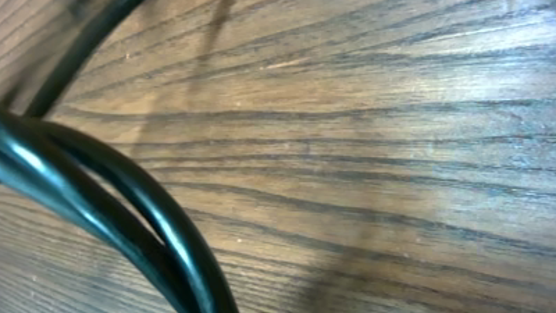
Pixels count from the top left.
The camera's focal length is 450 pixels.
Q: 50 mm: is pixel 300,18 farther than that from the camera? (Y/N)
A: Y
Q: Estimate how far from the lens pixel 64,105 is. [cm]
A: About 18.4 cm.
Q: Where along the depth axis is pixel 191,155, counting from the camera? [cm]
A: Maybe 14.0 cm.
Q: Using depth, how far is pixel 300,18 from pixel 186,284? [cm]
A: They're about 7.0 cm apart.
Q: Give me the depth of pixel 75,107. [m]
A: 0.179 m or so.
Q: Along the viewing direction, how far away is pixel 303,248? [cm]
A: Depth: 11.8 cm.
